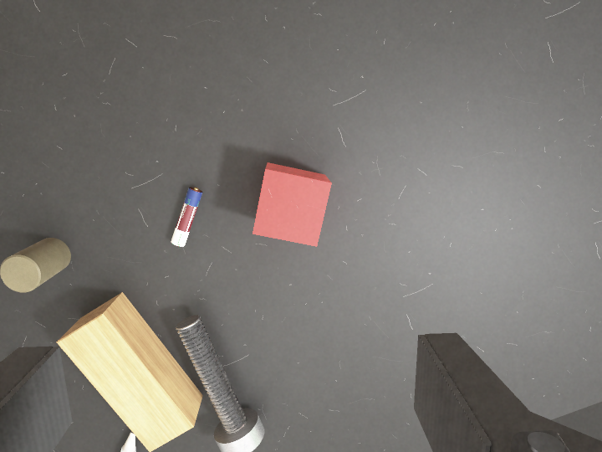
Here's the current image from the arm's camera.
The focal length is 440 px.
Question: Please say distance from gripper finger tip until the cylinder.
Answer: Around 0.251 m, I'd say.

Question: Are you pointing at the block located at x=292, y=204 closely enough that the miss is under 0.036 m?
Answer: yes

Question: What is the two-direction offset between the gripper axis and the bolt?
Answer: Adjust 0.041 m to the left and 0.151 m down.

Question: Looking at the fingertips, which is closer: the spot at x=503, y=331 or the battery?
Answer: The battery — that one's closer.

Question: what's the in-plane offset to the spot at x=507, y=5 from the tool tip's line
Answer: Just 0.166 m to the right and 0.127 m up.

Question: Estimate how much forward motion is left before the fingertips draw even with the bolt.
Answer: Something like 0.208 m.

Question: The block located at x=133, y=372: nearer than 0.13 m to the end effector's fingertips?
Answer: no

